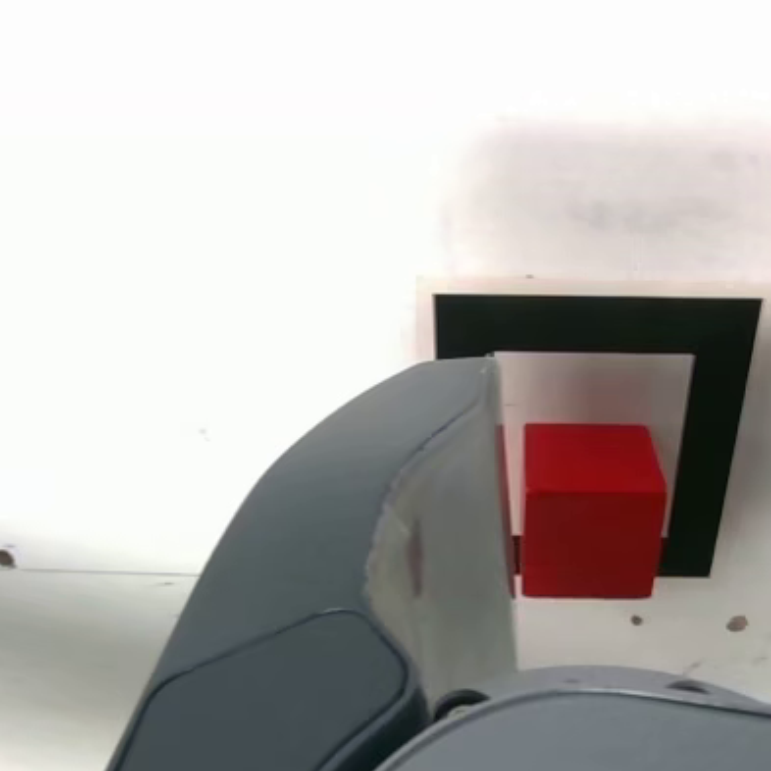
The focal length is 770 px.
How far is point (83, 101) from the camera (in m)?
0.203
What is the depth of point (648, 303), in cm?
22.8
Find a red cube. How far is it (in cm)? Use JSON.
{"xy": [593, 511], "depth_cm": 21.8}
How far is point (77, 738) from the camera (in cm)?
33.3
